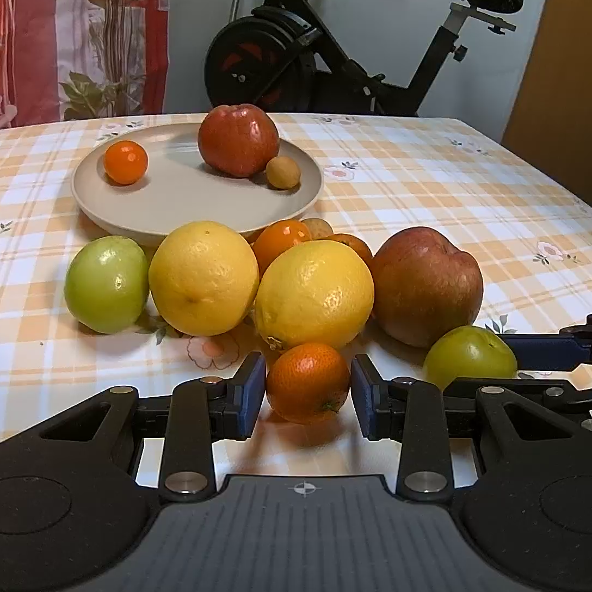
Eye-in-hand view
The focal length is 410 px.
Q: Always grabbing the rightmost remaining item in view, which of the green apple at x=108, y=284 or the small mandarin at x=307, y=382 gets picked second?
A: the green apple
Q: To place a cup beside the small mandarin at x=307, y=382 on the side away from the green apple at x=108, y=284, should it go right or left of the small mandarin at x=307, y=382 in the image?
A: right
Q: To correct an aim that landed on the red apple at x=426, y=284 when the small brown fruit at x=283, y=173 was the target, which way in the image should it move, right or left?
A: left
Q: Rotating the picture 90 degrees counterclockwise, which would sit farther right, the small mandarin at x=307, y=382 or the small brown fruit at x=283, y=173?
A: the small mandarin
